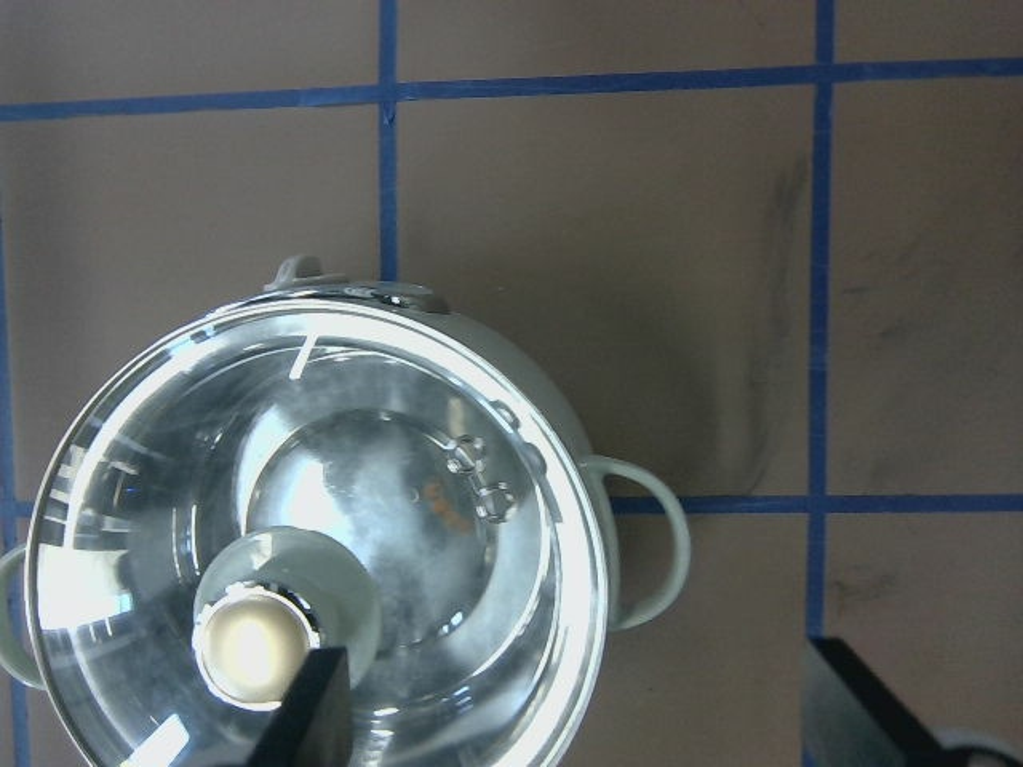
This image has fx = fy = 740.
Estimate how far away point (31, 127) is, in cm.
43.3
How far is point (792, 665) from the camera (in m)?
0.420
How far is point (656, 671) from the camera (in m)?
0.425
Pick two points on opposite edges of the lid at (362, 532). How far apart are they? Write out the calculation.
Real span ≈ 22.7 cm
Endpoints: (32, 532), (597, 532)
Span in the image = 597 - 32 = 565 px
